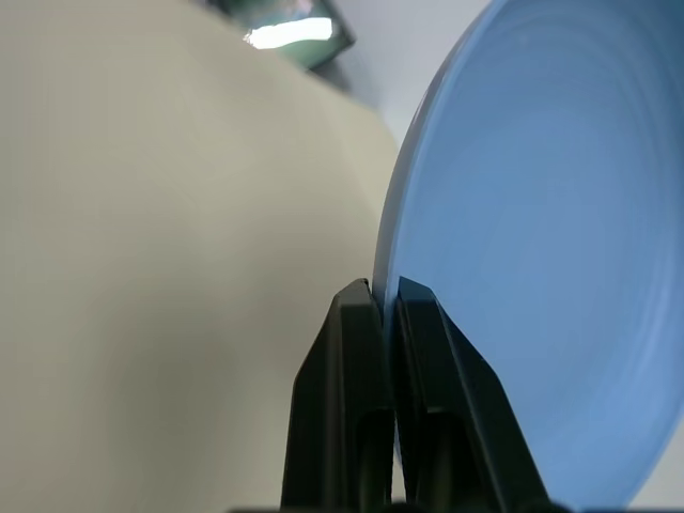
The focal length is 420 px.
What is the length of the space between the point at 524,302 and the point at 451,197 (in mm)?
55

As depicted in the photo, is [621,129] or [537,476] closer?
[537,476]

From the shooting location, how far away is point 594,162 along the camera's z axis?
15.2 centimetres

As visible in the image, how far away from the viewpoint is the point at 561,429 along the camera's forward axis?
0.161 m

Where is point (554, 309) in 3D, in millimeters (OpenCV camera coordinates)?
(81, 19, 156)

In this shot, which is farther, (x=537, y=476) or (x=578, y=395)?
(x=578, y=395)

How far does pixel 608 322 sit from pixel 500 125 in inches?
4.13

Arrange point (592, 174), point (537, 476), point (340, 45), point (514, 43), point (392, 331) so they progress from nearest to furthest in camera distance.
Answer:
1. point (537, 476)
2. point (392, 331)
3. point (514, 43)
4. point (592, 174)
5. point (340, 45)

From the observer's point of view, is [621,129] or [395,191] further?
[621,129]

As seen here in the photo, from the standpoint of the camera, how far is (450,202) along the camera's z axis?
11.7 cm

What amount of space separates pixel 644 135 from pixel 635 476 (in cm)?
13.2

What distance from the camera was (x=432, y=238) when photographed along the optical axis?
11.6cm

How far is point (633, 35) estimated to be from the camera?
5.61 inches

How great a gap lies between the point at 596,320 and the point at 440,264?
3.70 inches

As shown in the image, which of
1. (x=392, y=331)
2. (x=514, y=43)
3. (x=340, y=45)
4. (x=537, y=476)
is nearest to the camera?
(x=537, y=476)

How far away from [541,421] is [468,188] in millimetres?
100

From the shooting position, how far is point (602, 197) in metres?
0.158

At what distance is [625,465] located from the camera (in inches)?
6.36

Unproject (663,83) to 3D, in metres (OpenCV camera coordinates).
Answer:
(0.124, -0.066, 0.159)

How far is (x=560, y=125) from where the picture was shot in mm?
137

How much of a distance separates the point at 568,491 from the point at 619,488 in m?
0.023

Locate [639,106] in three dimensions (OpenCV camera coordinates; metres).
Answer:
(0.114, -0.057, 0.158)

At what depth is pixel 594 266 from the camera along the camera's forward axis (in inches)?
6.47
